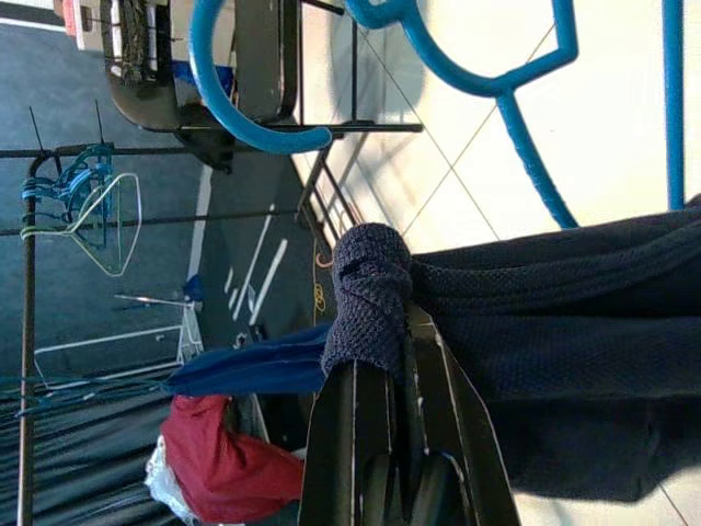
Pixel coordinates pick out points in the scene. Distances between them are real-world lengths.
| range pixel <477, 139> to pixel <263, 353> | 67.3 cm |
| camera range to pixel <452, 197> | 108.8 cm |
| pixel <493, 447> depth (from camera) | 6.8 cm |
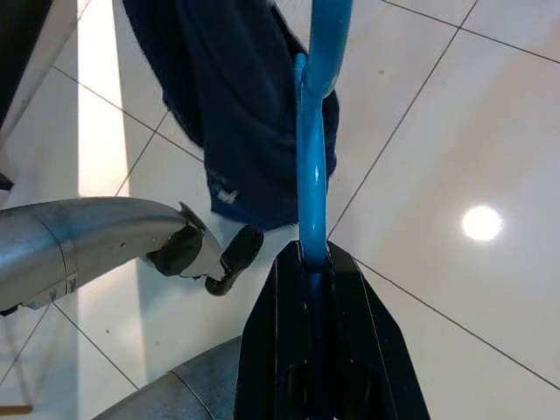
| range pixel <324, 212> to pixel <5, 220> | 30.8 cm |
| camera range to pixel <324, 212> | 9.4 cm |
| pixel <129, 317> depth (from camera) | 93.5 cm |
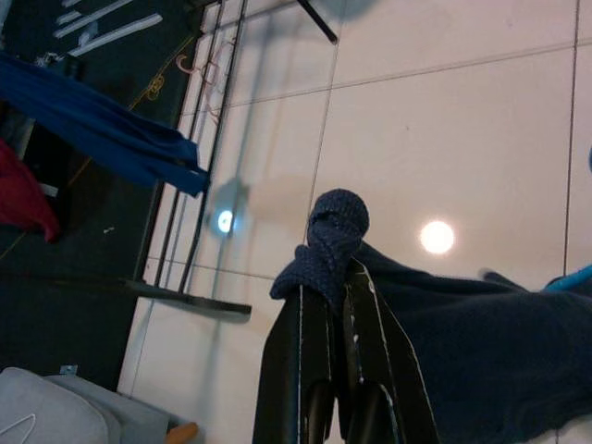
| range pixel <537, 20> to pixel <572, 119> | 26.5 cm |
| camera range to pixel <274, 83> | 120.8 cm |
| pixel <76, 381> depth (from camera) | 106.1 cm |
